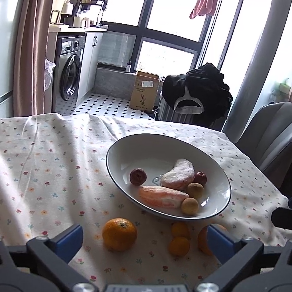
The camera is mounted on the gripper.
1. Is the large mandarin at pixel (119,234) small enough across to fit a 0.027 m opening?
no
2. Farther one, the large mandarin at pixel (119,234) or the flowered tablecloth at pixel (5,171)?
the flowered tablecloth
